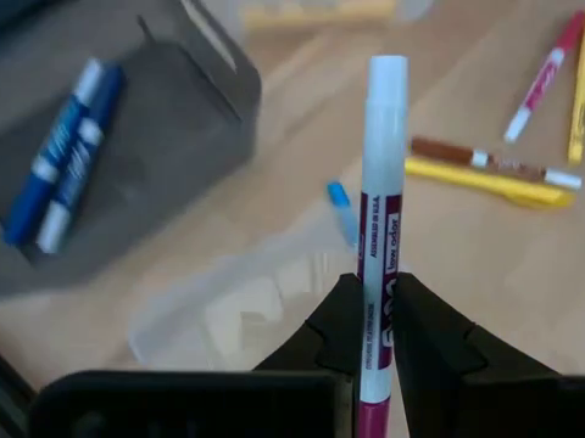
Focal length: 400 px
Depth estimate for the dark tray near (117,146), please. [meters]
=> 0.296 meters
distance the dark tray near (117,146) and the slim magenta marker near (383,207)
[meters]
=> 0.257 meters
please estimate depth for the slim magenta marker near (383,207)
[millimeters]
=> 90 millimeters
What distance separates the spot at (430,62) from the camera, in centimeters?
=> 31.3 centimeters
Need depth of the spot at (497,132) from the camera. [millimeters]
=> 302 millimeters
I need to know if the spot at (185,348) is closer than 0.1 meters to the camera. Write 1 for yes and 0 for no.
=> 0
